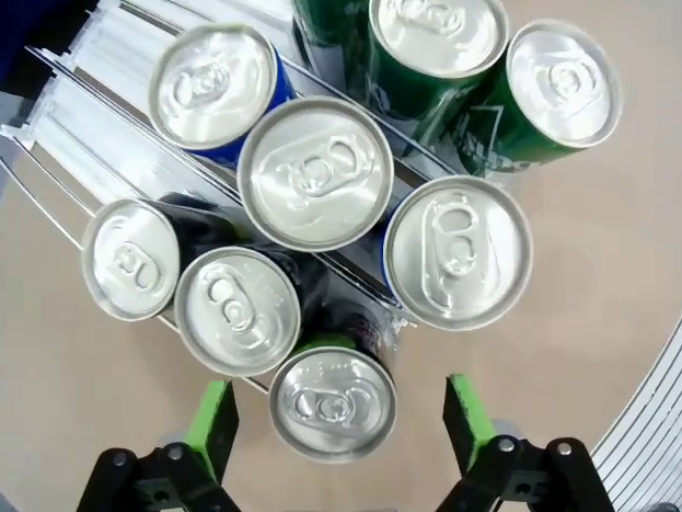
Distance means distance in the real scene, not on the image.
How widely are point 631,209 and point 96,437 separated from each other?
0.51 m

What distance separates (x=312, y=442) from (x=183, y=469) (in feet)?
0.25

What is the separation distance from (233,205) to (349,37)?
148 mm

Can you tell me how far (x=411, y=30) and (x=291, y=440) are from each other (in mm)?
166

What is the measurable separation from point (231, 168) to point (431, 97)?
3.42 inches

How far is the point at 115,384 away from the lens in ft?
0.94

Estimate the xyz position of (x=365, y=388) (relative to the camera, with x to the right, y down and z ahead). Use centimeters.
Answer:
(0.9, 5.2, 14.9)

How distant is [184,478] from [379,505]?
0.850 feet

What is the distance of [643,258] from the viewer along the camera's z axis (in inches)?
10.24

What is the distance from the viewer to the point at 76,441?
0.961ft

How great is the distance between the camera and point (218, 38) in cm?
12.9

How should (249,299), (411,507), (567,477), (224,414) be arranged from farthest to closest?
(411,507), (249,299), (224,414), (567,477)

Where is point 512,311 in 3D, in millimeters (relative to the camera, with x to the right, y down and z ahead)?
(126, 40, 268)

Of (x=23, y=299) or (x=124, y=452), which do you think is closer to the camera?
(x=124, y=452)

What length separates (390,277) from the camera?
12.7 cm

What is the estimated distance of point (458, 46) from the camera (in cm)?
12.4

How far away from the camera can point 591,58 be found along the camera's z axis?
119mm

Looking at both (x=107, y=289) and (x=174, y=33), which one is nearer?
(x=107, y=289)

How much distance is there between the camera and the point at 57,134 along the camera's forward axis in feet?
0.89

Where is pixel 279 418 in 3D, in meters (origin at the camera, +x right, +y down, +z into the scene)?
(-0.025, 0.067, 0.152)

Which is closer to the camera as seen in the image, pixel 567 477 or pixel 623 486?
pixel 567 477

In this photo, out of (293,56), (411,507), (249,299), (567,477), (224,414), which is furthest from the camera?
(411,507)

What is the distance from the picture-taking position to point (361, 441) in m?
0.15
